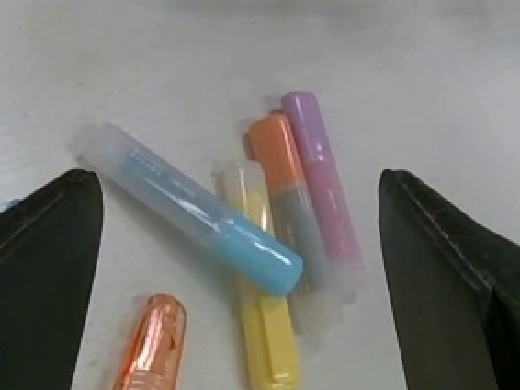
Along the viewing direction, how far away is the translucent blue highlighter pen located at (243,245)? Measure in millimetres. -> 333 millimetres.
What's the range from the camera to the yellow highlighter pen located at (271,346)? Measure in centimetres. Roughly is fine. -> 33 centimetres.
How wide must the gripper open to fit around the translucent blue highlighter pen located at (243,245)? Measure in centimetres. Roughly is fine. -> 2 centimetres.
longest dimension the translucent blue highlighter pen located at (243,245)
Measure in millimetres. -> 118 millimetres.
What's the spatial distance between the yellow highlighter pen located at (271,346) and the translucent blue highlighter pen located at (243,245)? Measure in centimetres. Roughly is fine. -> 5 centimetres.
